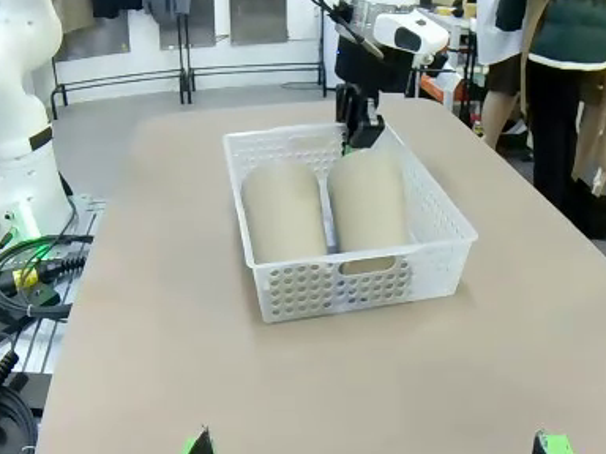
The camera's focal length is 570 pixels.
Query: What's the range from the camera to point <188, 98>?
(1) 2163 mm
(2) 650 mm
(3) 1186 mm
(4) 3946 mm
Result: 4
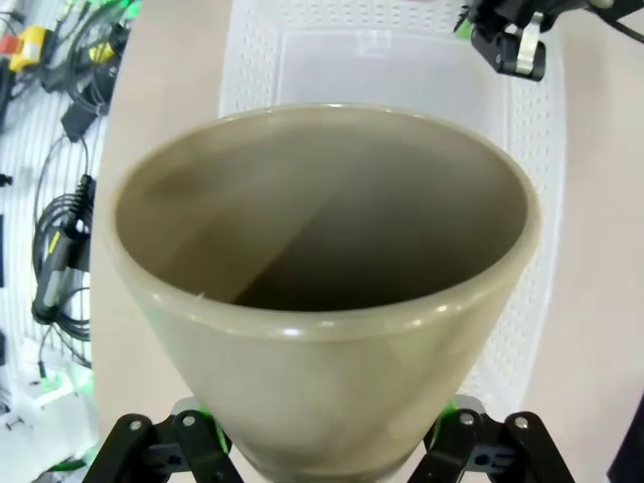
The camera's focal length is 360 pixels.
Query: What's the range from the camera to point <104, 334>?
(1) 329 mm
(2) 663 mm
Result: 1
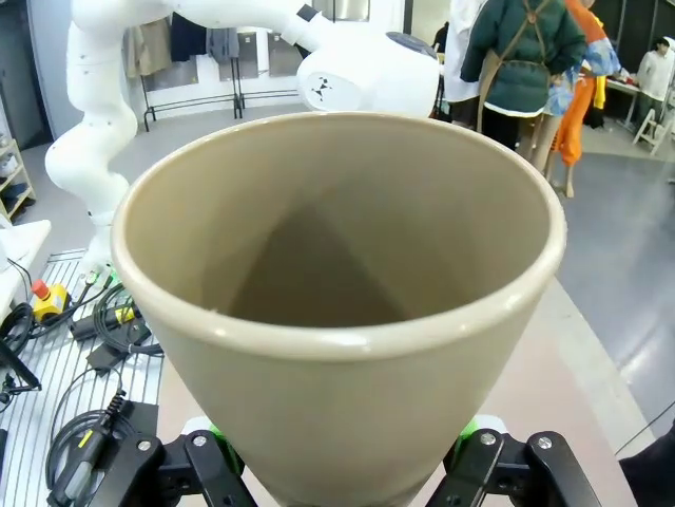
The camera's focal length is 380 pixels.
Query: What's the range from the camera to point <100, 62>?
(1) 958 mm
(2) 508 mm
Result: 2
